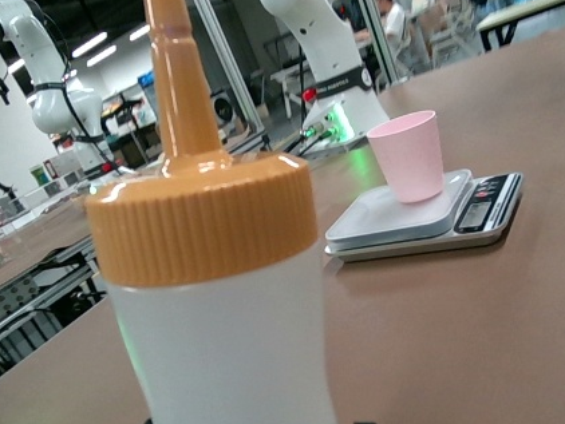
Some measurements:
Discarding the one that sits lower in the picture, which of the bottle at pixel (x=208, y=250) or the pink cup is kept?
The pink cup
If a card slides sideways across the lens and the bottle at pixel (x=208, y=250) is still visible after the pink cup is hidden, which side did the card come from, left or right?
Right
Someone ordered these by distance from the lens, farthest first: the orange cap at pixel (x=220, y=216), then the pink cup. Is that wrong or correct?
Wrong
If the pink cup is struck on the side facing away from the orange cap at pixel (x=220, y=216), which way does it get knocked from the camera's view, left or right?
Left
